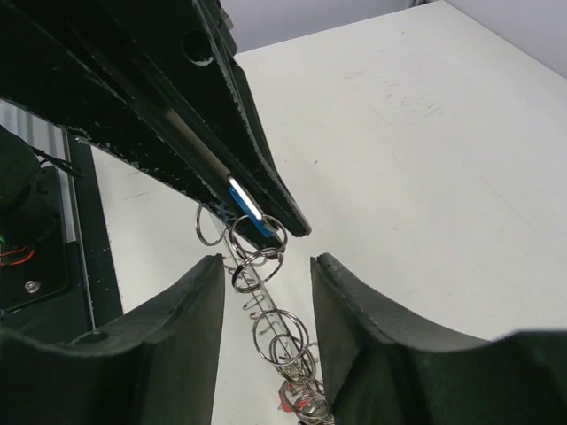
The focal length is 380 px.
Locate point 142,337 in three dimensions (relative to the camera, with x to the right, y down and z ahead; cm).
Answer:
(-2.7, 2.4, 7.1)

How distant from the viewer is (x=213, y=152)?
0.120 m

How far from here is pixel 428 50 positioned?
0.654 metres

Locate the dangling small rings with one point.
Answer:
[276, 331]

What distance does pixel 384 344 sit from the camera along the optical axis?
63 mm

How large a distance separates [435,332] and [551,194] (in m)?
0.490

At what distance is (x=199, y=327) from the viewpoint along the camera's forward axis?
0.300 feet

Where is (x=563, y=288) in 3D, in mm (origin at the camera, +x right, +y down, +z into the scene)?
(283, 77, 393)

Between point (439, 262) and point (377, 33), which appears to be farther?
point (377, 33)

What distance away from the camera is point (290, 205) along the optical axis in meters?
0.138

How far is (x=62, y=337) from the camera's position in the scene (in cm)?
36.9

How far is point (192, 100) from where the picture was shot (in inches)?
4.11

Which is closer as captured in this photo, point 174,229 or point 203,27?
point 203,27

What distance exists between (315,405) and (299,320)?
0.246 ft

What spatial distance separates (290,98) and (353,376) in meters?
0.554

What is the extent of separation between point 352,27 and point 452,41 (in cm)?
17.6

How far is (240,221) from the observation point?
0.133m

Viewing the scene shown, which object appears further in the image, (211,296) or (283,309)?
(283,309)
